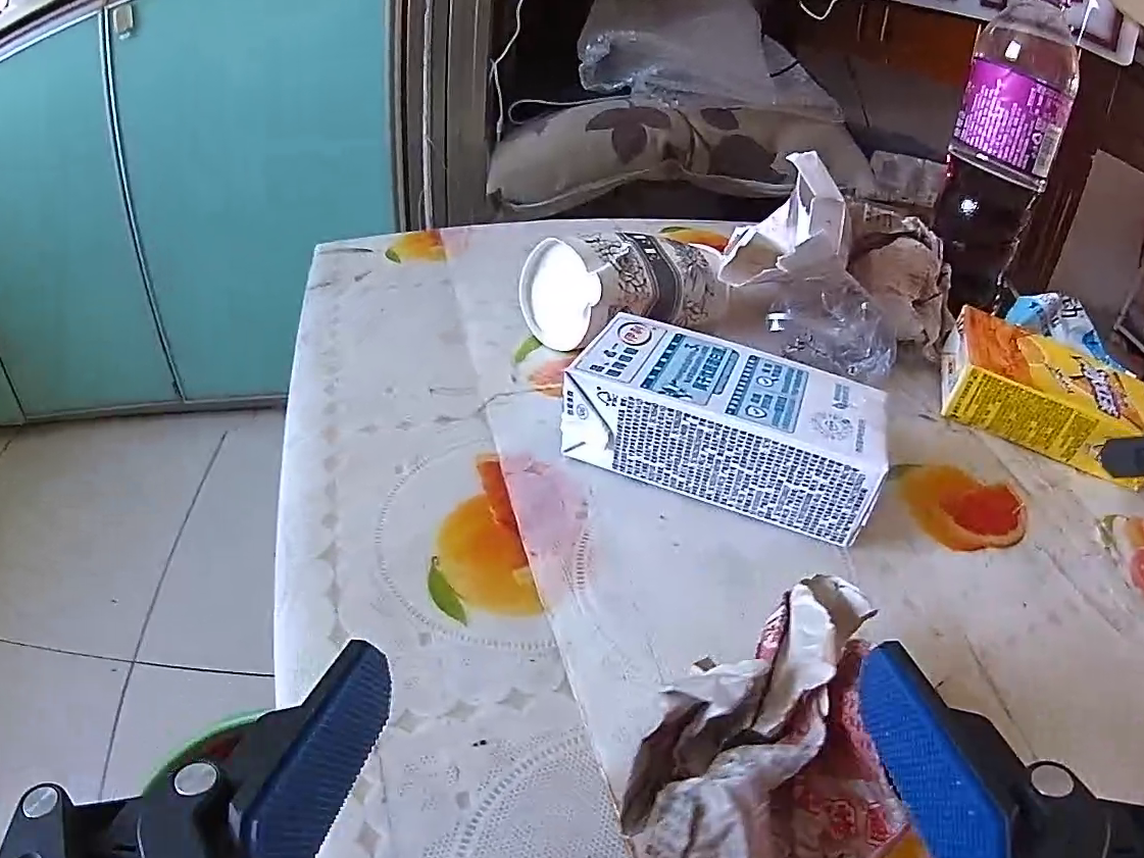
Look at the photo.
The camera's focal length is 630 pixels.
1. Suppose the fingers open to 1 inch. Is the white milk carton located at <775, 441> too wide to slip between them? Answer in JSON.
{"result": true}
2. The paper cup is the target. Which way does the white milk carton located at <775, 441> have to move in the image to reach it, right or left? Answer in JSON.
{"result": "left"}
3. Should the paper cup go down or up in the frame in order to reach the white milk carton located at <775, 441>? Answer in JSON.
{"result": "down"}
